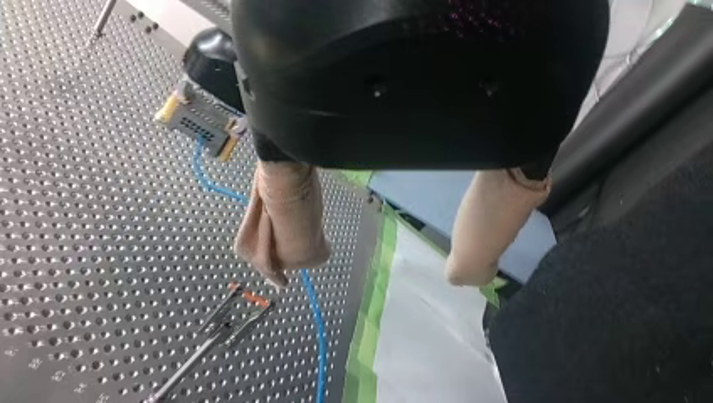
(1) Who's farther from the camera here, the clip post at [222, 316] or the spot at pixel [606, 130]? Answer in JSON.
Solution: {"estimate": "spot at pixel [606, 130]"}
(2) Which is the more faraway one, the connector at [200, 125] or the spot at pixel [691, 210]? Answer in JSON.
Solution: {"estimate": "spot at pixel [691, 210]"}
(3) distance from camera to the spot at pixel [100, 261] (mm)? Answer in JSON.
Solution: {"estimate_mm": 525}
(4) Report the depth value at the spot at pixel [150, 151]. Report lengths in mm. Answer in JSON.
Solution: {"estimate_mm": 692}
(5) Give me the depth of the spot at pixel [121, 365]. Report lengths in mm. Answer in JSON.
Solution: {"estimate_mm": 466}
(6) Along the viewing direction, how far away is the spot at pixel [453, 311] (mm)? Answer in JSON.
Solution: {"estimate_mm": 951}
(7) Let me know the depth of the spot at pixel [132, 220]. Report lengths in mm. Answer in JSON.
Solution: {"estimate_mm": 591}
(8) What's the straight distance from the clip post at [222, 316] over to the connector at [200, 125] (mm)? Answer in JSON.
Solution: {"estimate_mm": 149}
